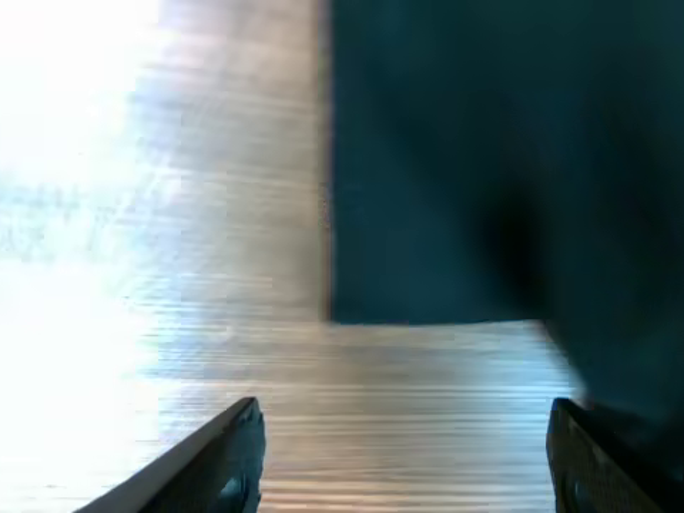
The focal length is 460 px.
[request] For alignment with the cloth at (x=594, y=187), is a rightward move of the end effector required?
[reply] Yes.
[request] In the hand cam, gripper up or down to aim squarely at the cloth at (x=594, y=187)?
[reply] Up.
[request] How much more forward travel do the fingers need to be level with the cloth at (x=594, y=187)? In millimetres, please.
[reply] 74 millimeters.
